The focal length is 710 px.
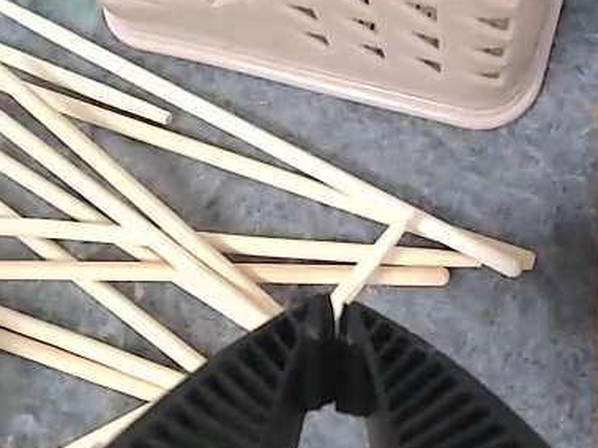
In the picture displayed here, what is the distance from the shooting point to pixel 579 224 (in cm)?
20.0

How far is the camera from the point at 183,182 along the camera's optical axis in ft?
0.763

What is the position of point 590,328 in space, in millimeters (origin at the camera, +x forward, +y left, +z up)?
(195, -81, -29)

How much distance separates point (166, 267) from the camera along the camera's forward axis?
226mm

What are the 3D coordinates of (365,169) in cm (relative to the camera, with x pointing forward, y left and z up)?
(21.8, -2.0, 1.7)

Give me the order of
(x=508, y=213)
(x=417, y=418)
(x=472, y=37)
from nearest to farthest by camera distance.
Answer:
(x=417, y=418)
(x=472, y=37)
(x=508, y=213)

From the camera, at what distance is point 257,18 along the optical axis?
7.46 inches

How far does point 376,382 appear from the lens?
0.356 ft

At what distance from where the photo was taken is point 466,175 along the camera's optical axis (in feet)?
0.689

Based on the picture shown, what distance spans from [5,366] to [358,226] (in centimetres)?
11.9

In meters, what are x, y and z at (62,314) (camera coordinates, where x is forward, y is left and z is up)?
(0.234, 0.074, -0.028)

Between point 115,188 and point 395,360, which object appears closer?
point 395,360

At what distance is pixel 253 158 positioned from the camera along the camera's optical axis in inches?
8.93

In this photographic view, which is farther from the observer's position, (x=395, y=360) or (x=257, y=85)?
(x=257, y=85)

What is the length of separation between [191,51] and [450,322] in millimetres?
117

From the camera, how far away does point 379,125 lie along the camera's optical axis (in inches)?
8.61

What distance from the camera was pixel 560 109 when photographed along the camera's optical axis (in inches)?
8.12

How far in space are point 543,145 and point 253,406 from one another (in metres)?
0.138

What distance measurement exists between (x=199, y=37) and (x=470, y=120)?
0.086m

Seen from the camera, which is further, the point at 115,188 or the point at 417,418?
the point at 115,188

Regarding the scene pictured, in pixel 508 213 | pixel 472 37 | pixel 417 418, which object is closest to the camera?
pixel 417 418

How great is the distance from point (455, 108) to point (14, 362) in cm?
15.7

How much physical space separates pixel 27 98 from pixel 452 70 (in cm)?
13.8
